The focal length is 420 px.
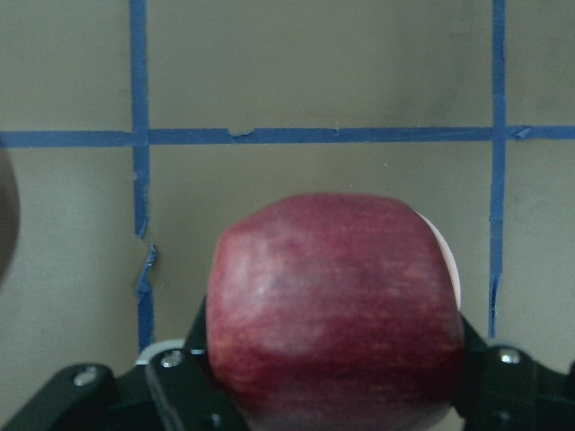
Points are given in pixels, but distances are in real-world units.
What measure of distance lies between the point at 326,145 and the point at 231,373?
7.74 inches

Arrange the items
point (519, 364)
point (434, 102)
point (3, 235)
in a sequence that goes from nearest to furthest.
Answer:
point (519, 364), point (3, 235), point (434, 102)

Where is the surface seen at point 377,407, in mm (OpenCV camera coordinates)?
(21, 49, 107)

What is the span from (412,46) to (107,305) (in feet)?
0.863

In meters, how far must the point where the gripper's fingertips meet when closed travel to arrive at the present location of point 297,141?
0.146

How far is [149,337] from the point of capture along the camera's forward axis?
271 millimetres

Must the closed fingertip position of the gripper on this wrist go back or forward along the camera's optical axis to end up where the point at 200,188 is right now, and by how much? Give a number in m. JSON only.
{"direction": "forward", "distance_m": 0.111}

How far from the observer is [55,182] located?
0.842 feet

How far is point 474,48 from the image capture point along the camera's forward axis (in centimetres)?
29.0

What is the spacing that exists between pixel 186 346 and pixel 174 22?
0.218m

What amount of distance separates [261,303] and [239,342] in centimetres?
1.1

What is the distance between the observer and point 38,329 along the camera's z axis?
26.1cm

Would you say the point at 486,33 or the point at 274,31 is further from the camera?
the point at 486,33

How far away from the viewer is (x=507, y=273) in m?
0.305

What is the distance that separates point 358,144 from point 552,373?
0.201 meters

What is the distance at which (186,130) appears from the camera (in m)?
0.266

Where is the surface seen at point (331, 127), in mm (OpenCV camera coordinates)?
(25, -58, 280)

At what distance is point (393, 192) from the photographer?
0.945ft

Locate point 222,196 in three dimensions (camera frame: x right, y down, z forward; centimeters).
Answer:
(-4.7, -1.1, 27.2)

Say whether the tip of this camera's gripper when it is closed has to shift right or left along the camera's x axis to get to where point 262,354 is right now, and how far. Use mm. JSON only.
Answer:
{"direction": "left", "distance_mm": 19}

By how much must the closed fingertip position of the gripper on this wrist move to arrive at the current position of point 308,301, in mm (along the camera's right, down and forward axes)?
(-8, -17, -53)

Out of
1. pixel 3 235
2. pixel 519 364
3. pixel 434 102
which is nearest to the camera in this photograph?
pixel 519 364

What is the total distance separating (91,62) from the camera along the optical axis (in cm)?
25.6

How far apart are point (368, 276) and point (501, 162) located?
23.5cm

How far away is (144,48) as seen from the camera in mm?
260

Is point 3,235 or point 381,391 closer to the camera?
point 381,391

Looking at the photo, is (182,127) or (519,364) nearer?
(519,364)
